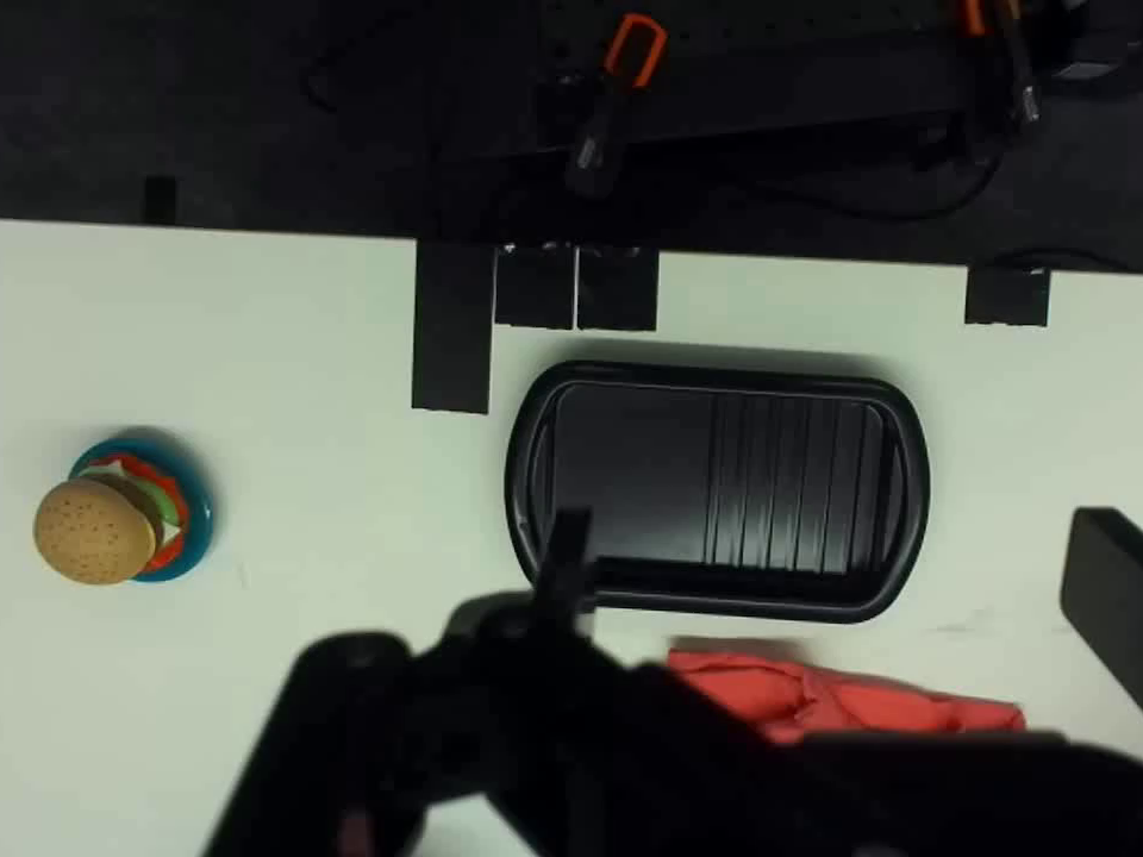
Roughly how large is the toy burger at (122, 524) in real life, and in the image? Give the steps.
Physical size ≈ 9.4 cm
Endpoints: (122, 438), (122, 581)
Apparent size = 581 − 438 = 143 px
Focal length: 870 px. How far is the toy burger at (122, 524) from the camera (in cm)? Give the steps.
Distance = focal length × physical size / apparent size = 870 × 9.4 / 143 = 57.2 cm
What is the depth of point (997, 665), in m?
0.58
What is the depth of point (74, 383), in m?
0.57
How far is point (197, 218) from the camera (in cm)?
130.0
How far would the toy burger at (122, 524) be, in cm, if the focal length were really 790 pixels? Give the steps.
Distance = focal length × physical size / apparent size = 790 × 9.4 / 143 = 51.9 cm
